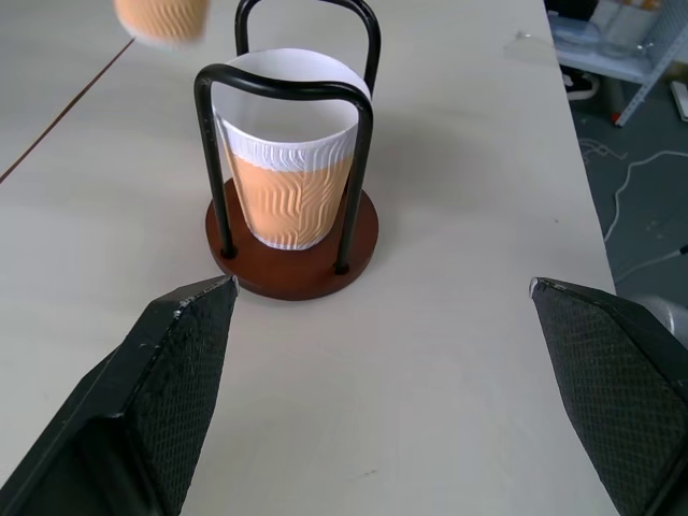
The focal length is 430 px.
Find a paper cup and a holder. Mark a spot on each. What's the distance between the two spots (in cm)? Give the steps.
Paper cup: at (287, 147), depth ~ 17.3 cm
Holder: at (283, 274), depth ~ 23.7 cm
Offset across the image ~ 5.5 cm
Depth offset = 23.7 - 17.3 = 6.4 cm
Distance = sqrt(offset across the image**2 + depth offset**2) = sqrt(5.5**2 + 6.4**2) = 8.4 cm
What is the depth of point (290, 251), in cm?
24.6
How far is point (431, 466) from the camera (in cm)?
19.6
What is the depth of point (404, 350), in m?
0.228
